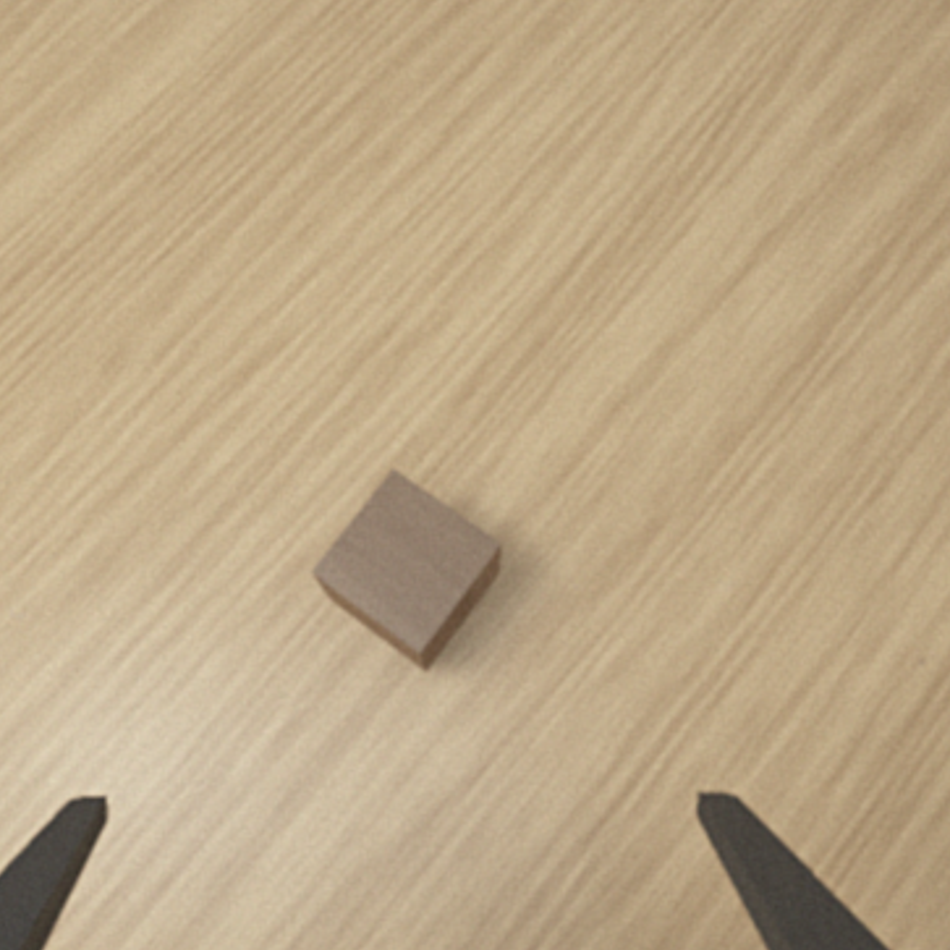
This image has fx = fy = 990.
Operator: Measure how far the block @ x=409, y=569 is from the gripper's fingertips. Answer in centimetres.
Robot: 9.5cm.
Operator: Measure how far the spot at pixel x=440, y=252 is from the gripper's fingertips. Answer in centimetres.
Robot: 19.4cm.
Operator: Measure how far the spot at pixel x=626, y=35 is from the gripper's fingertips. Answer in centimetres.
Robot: 26.9cm.
